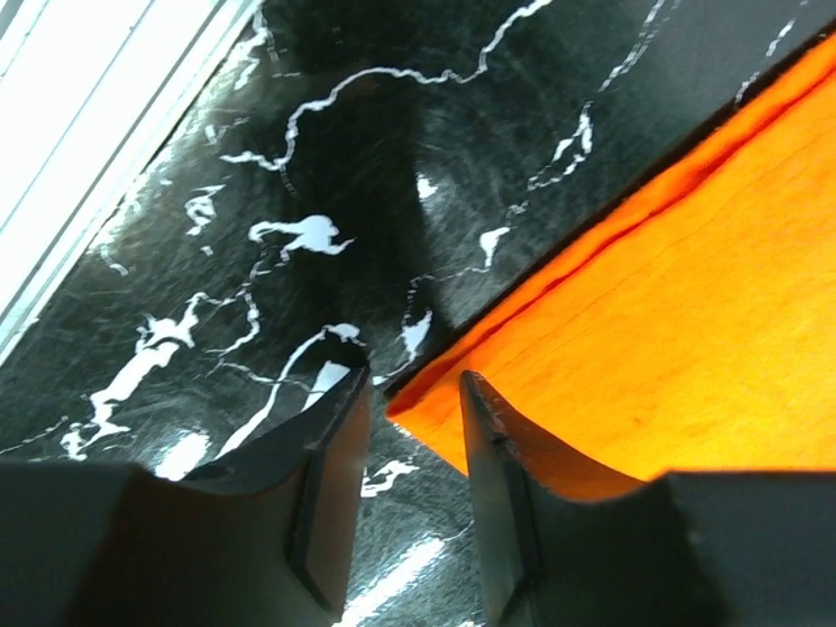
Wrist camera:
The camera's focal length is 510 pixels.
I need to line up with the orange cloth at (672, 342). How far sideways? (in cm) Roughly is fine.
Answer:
right: 8 cm
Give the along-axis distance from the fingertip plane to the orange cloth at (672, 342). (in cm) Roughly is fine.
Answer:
approx. 2 cm
